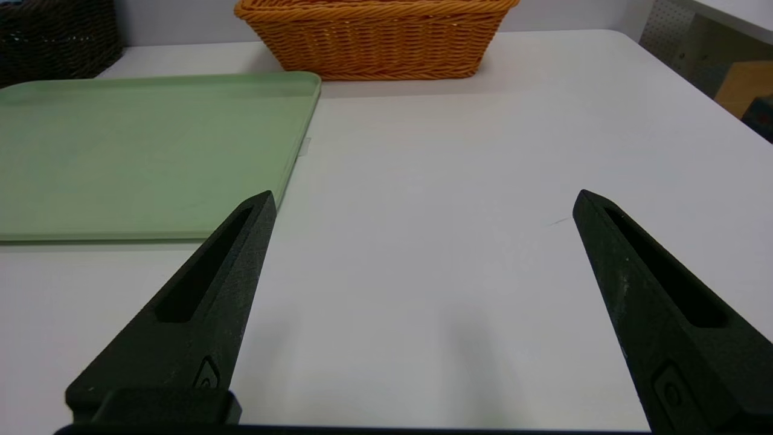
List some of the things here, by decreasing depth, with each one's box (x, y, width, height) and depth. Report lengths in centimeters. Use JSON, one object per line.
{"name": "brown wicker basket", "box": [0, 0, 123, 88], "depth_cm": 42.9}
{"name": "brown wicker basket", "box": [235, 0, 284, 80], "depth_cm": 40.9}
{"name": "green tray", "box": [0, 72, 320, 170], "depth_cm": 34.5}

